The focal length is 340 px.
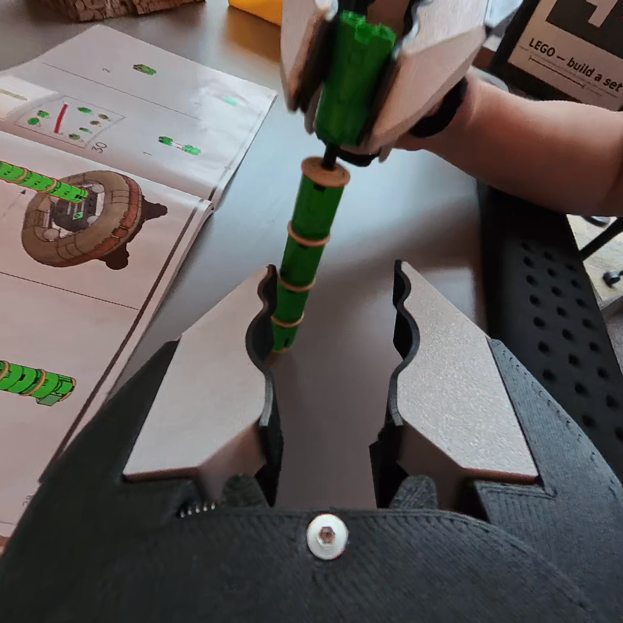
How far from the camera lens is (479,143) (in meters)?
0.26

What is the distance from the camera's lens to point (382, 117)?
8.7 centimetres

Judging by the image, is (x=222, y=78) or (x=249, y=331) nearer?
(x=249, y=331)

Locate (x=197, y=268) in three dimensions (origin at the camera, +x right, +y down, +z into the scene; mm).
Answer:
(-69, -26, 215)

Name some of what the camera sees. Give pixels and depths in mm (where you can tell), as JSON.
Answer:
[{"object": "top tan ring", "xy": [325, 173]}, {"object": "black perforated strip", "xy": [549, 308], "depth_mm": 245}, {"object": "open instruction booklet", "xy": [60, 264], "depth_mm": 190}]

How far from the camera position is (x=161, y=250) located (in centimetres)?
20.6

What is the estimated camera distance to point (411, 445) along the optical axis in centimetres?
6.9

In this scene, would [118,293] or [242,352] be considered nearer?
[242,352]

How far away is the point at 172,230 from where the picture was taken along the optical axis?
0.21 m

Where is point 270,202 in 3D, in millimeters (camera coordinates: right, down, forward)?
(-30, -83, 263)

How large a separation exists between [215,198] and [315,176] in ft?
0.52

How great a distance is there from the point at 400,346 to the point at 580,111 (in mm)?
328

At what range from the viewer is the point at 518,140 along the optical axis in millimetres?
266

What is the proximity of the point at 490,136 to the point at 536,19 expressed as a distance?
1.483 feet

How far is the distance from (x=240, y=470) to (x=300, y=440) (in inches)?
4.21

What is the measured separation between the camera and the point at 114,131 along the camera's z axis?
0.25 metres

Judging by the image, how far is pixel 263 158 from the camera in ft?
0.95
